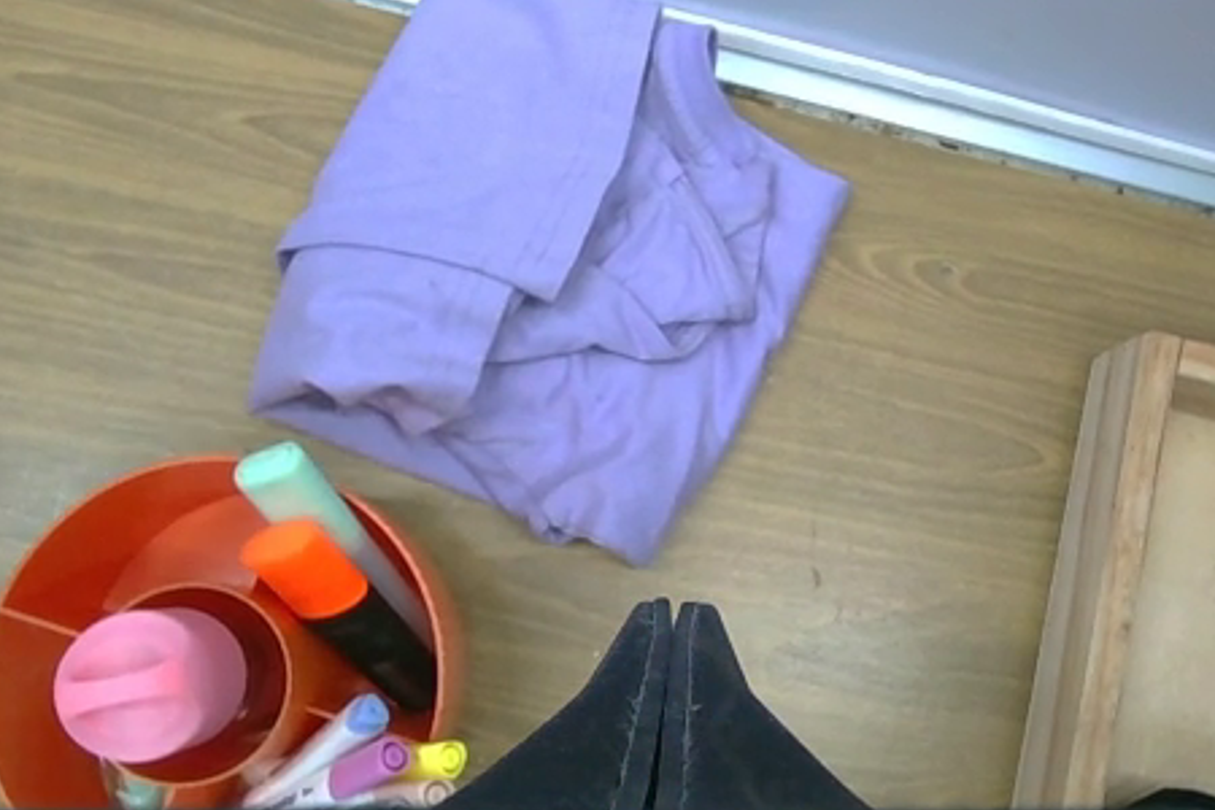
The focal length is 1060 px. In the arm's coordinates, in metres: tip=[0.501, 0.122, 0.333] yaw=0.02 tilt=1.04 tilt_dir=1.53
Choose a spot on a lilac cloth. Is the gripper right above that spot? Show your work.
Lilac cloth: at (546, 260)
Where the gripper would land: (627, 652)
Error right in the image ≈ -0.034 m
Error up in the image ≈ 0.154 m
Image right, in the arm's axes = (cos(yaw), sin(yaw)) = (cos(0.02), sin(0.02)) = (1.000, 0.020)
Image up, in the arm's axes = (-sin(yaw), cos(yaw)) = (-0.020, 1.000)
Move = error right · image right + error up · image up = -0.034 · (1.000, 0.020) + 0.154 · (-0.020, 1.000) = (-0.037, 0.153) m
Target = tip + move = (0.501, 0.122) + (-0.037, 0.153) = (0.464, 0.275) m
Distance to move = √((-0.037)² + 0.153²) = 0.157 m
Lined up (within 0.02 m)? 0.157 ≥ 0.02, so no
